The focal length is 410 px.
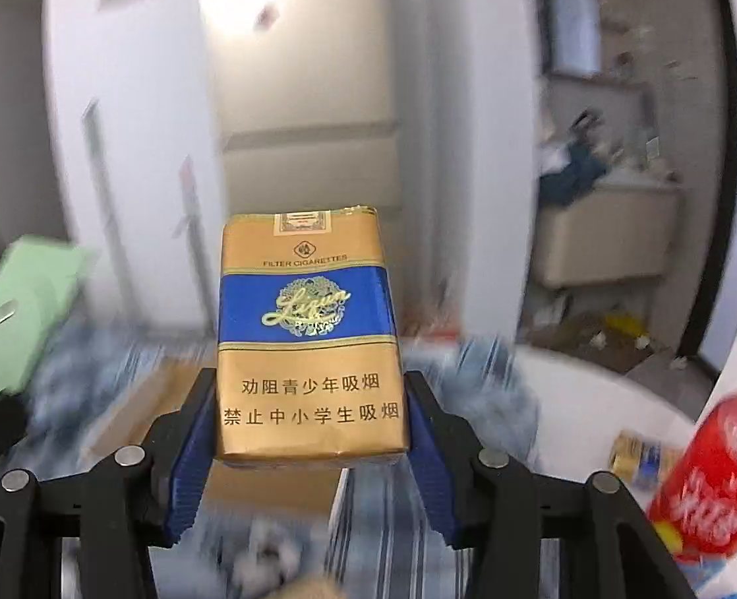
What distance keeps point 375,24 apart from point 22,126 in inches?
123.19

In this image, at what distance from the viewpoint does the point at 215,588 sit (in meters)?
0.234

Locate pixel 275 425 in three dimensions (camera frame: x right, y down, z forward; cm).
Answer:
(-2.3, 3.2, 9.8)

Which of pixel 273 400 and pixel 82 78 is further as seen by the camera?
pixel 82 78

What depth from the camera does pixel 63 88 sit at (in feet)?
4.067

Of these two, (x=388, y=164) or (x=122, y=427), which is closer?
(x=122, y=427)

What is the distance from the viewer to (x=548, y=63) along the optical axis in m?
1.516

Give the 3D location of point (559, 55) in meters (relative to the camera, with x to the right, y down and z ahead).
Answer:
(0.981, -1.142, 1.552)

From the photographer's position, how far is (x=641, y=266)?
57.85 inches

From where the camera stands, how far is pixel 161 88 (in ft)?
4.379

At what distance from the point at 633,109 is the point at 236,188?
1922mm

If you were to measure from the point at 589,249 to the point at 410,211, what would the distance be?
30.78 inches

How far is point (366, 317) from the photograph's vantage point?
11.4 centimetres

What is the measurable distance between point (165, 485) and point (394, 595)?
0.261 meters

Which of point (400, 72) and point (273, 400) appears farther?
point (400, 72)

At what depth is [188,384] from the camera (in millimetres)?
443

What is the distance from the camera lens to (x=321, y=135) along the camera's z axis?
3.475ft

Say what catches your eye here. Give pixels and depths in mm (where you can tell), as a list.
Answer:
- red bottle (730, 484)
- gold-and-blue cigarette pack (308, 336): 110 mm
